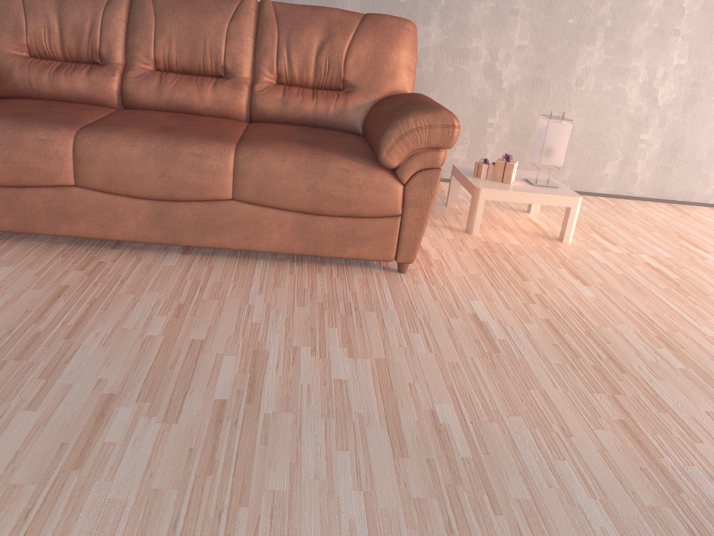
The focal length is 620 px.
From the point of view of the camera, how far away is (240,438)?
1.41 m

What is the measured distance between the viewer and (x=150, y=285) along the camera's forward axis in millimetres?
2106

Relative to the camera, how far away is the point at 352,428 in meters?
1.49

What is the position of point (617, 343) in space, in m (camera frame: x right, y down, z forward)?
(0.88, 0.26, 2.10)

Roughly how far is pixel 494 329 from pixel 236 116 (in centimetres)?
149

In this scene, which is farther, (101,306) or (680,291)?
(680,291)

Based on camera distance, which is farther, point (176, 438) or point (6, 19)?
point (6, 19)

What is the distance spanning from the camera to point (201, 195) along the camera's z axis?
7.41 ft

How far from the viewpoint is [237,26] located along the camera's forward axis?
9.03ft

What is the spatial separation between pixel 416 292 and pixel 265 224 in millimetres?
623

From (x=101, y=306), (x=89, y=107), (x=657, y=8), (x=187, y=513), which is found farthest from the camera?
(x=657, y=8)

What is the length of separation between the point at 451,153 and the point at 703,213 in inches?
68.3

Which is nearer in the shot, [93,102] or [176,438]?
[176,438]

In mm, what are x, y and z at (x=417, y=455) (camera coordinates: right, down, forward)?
(139, 430, 1422)

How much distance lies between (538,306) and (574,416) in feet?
2.39

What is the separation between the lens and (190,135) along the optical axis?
228 cm

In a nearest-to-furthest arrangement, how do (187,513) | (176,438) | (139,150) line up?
1. (187,513)
2. (176,438)
3. (139,150)

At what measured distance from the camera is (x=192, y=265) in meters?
2.31

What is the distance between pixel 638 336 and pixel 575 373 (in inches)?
17.9

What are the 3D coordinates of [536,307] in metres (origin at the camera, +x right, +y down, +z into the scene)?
(0.67, 0.15, 2.31)

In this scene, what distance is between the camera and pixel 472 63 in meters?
3.86

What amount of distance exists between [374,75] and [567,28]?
1.68 metres

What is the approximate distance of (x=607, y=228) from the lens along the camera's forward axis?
3475 millimetres
